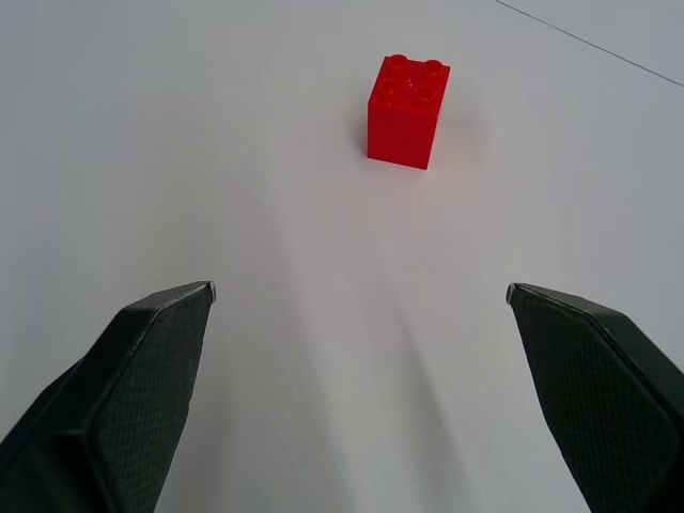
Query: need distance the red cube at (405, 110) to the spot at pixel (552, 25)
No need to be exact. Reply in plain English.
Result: Somewhere around 0.15 metres.
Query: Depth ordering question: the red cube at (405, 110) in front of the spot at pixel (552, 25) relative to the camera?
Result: yes
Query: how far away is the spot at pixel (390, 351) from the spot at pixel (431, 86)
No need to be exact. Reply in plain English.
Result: 0.11 metres
